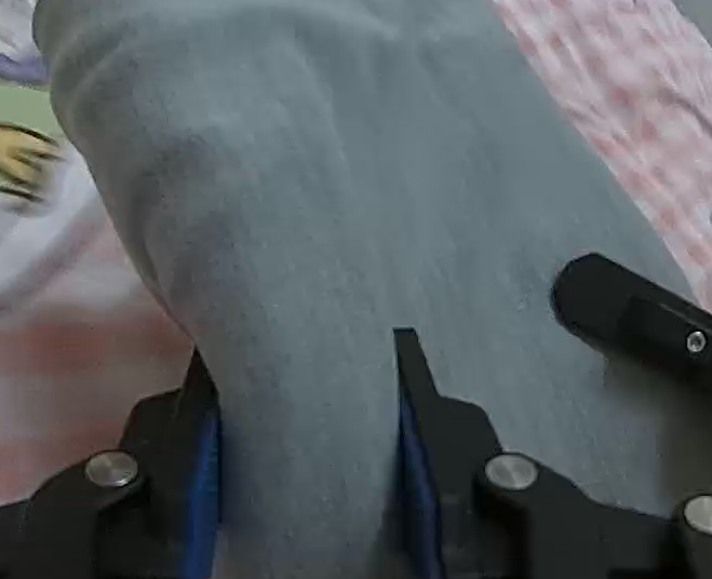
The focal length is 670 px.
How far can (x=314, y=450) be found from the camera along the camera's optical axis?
9.5cm

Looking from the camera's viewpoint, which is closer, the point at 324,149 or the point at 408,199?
the point at 324,149

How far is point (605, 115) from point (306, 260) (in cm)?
45.2

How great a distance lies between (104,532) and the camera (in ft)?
0.242

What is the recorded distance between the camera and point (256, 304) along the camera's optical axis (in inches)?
3.85

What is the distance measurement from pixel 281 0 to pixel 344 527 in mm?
99

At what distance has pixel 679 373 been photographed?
15.0 centimetres

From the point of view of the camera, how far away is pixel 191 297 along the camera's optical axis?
100mm

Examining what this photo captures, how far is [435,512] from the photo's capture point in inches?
3.19

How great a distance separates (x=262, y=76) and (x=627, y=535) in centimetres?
9.4

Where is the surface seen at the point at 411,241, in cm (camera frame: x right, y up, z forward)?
(1.1, 1.0, 13.8)

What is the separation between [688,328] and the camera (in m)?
0.147

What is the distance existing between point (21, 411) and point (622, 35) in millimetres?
540

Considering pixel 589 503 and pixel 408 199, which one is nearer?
pixel 589 503

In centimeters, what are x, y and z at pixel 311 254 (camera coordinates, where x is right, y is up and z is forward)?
(-0.7, 0.6, 10.4)

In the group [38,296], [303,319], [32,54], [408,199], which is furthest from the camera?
[32,54]

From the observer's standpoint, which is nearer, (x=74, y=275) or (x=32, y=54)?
(x=74, y=275)

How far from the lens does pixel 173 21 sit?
0.350 ft

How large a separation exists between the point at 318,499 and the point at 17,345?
12.4cm

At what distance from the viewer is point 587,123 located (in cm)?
46.5

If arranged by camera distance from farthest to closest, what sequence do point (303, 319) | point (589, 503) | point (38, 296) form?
point (38, 296)
point (303, 319)
point (589, 503)

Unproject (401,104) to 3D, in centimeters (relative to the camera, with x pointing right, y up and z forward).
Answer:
(1.1, 4.2, 14.6)

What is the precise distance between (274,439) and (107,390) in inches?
4.47
